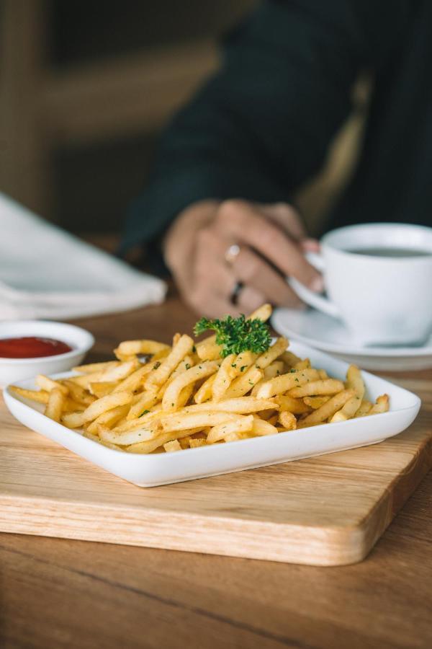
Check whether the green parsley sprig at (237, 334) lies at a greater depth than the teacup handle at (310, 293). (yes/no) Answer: no
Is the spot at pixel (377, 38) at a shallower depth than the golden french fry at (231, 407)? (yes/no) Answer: no
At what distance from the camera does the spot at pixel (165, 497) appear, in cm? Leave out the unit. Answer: 66.7
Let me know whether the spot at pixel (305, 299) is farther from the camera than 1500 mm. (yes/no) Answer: no
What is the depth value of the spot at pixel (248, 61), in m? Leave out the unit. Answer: 1.326
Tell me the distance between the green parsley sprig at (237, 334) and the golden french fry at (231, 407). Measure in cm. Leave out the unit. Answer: 5.8
